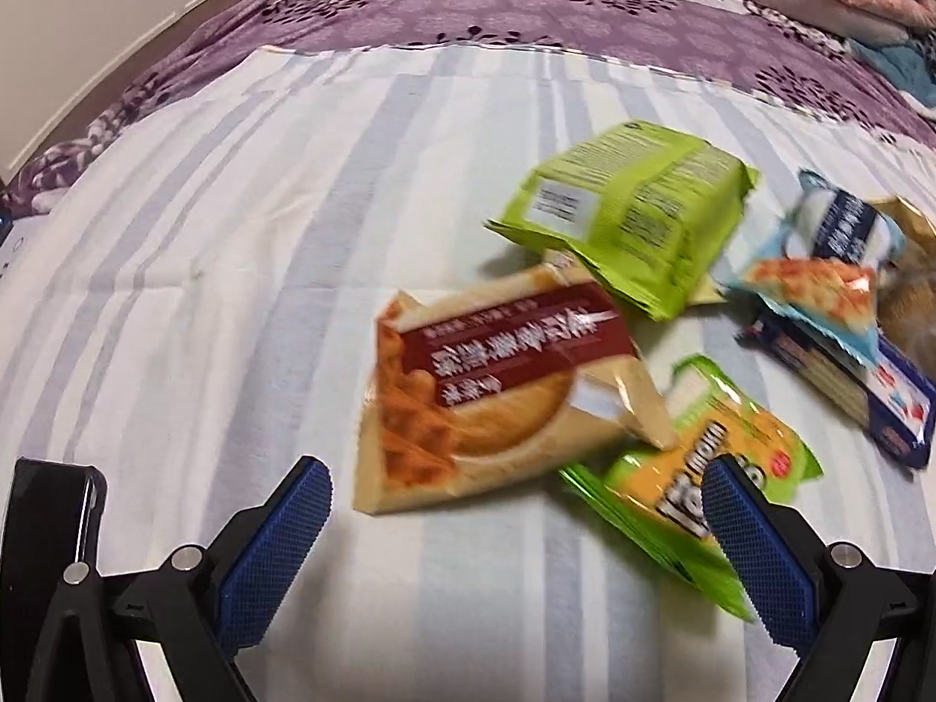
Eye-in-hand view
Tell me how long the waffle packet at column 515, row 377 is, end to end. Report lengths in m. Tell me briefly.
That's around 0.089 m.
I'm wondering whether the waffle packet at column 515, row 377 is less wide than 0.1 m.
Yep
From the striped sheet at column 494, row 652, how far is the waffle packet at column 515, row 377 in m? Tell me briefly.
It comes to 0.088 m.
